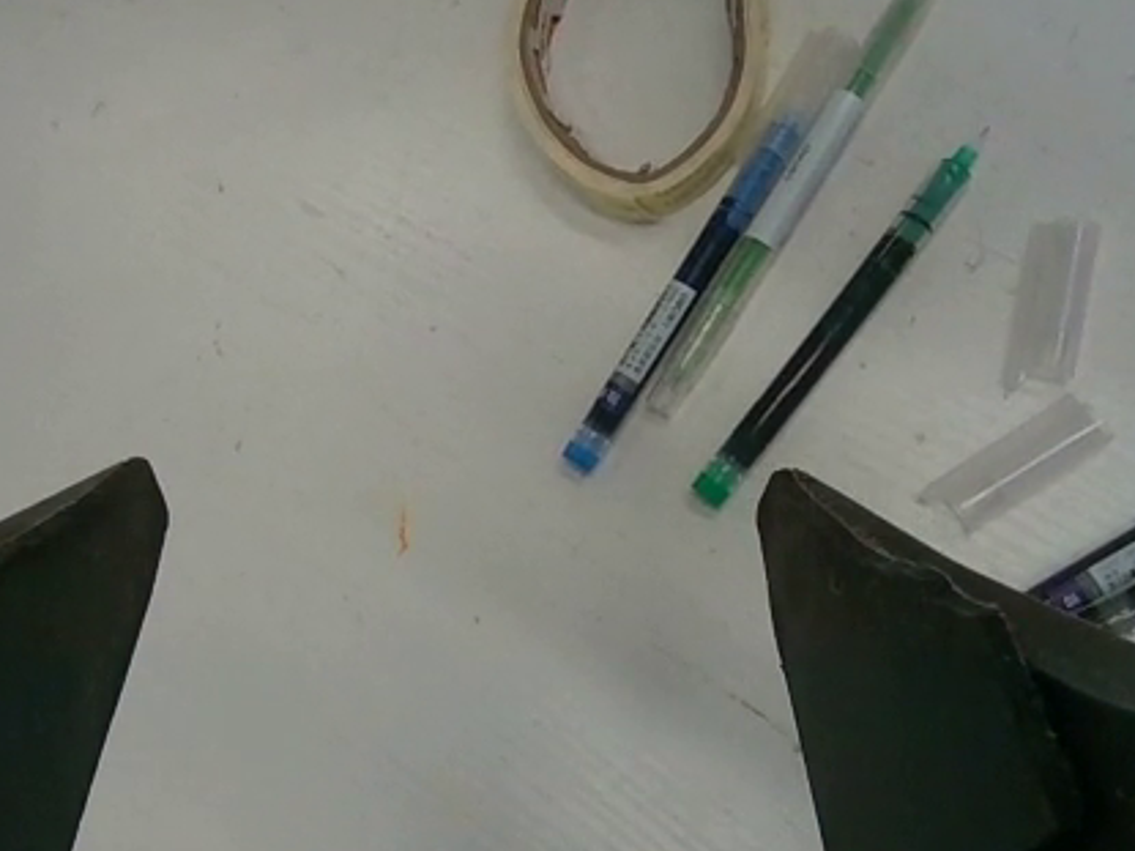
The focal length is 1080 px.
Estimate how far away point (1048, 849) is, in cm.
7.3
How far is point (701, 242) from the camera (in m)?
0.297
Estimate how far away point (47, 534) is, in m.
0.114
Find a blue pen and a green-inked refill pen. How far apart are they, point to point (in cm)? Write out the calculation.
Blue pen: pixel (821, 67), depth: about 29.8 cm
Green-inked refill pen: pixel (906, 233), depth: about 27.9 cm
Gap across the image: about 5.2 cm
Depth gap = 29.8 - 27.9 = 1.9 cm
Total distance = sqrt(gap across the image^2 + depth gap^2) = sqrt(5.2^2 + 1.9^2) = 5.5 cm
